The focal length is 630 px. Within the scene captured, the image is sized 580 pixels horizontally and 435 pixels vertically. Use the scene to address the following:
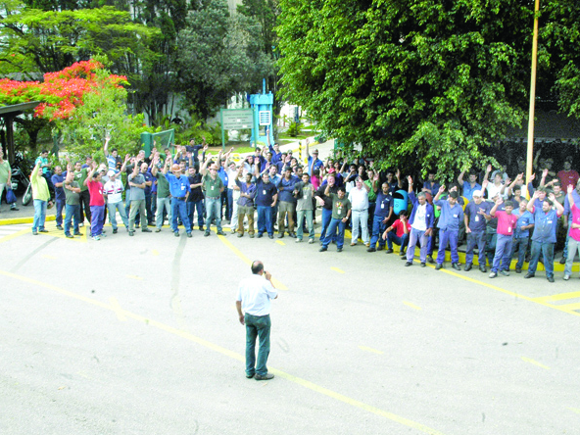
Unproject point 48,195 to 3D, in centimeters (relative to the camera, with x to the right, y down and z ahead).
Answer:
(-620, -57, 1624)

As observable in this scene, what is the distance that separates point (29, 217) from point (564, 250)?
1418 cm

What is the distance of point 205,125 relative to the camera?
42.7 m

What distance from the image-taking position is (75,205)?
15558mm

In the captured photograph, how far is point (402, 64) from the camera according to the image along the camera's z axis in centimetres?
1375

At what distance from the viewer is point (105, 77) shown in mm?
24100

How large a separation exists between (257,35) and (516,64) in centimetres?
3100

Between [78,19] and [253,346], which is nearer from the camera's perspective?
[253,346]

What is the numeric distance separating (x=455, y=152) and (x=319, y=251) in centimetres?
383

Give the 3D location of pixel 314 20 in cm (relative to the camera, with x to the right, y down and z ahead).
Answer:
(63, -493, 1567)

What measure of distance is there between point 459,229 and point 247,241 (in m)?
5.11

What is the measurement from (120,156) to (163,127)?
60.3 ft

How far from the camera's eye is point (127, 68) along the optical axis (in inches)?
1551

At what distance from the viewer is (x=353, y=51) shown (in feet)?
47.2

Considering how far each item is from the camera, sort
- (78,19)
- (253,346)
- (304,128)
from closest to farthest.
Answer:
(253,346)
(78,19)
(304,128)

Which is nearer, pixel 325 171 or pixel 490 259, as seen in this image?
pixel 490 259

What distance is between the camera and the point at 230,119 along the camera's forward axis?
28251 millimetres

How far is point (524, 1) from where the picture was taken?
13841mm

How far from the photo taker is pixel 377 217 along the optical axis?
14770 mm

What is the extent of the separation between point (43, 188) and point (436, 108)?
981 cm

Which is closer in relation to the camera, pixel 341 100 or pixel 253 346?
pixel 253 346

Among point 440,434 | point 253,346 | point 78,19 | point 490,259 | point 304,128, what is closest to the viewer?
point 440,434

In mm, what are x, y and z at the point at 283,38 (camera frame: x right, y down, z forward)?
(-181, -5179, 18181)
